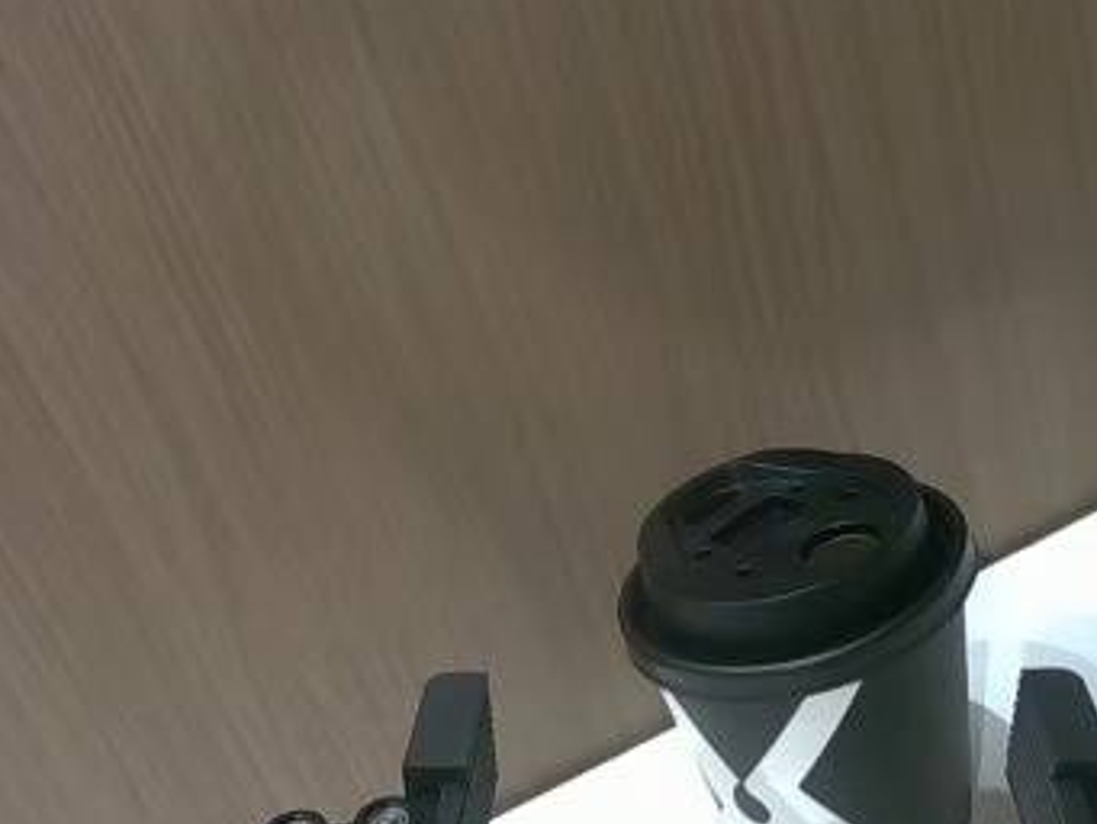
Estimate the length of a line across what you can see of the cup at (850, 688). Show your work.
Physical span ≈ 7.7 cm
Endpoints: (657, 688), (966, 688)
Apparent span = 966 − 657 = 309 px
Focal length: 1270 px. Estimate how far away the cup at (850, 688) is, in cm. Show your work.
Depth = focal length × physical span ÷ apparent span = 1270 × 7.7 ÷ 309 = 31.6 cm
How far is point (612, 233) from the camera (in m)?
0.375
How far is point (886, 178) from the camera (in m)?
0.408
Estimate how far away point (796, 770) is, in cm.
30.1
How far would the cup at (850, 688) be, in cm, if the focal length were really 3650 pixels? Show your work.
Depth = focal length × physical span ÷ apparent span = 3650 × 7.7 ÷ 309 = 91.0 cm
